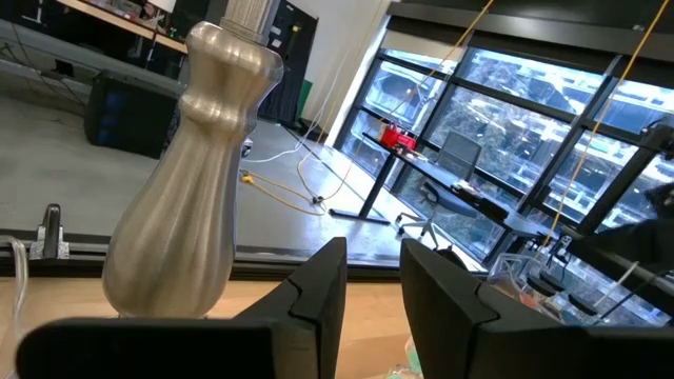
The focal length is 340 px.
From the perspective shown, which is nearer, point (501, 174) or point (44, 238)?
point (44, 238)

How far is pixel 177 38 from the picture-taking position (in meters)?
2.536

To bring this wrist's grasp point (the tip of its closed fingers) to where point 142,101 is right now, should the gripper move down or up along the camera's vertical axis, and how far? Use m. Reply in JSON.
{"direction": "up", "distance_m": 0.660}

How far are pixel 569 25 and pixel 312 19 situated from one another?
321.6cm

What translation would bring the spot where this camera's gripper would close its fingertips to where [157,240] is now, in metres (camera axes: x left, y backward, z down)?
(0.094, -0.047, 0.003)

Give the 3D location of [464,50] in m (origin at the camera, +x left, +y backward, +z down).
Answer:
(-1.481, -4.022, -1.697)

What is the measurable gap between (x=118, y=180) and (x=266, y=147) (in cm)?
207.5

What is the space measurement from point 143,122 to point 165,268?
8.871 ft

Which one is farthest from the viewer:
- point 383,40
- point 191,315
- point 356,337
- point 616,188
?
point 383,40

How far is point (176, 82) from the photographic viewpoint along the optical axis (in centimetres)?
261.6

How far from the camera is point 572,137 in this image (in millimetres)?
3136

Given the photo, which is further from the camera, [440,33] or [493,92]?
[440,33]

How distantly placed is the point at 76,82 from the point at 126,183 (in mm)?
968

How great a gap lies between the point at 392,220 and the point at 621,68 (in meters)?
2.437

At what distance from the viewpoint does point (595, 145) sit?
10.008ft

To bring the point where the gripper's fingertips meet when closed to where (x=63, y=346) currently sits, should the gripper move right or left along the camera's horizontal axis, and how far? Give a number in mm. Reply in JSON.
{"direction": "left", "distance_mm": 39}

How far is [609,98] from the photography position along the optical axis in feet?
9.761

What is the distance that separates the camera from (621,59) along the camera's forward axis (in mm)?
2911

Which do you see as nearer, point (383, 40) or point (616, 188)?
point (616, 188)

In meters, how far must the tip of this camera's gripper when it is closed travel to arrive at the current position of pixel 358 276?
0.416

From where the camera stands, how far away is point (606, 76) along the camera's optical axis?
2.975m

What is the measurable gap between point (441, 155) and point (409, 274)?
11.831ft

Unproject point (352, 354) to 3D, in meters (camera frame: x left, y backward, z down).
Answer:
(-0.013, -0.369, 0.175)

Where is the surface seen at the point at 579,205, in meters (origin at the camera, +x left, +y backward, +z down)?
(-2.191, -3.088, 0.117)

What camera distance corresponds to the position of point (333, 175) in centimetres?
423.8

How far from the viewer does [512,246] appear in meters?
2.361

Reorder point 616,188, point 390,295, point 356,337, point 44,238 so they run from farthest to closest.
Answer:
point 616,188
point 390,295
point 356,337
point 44,238
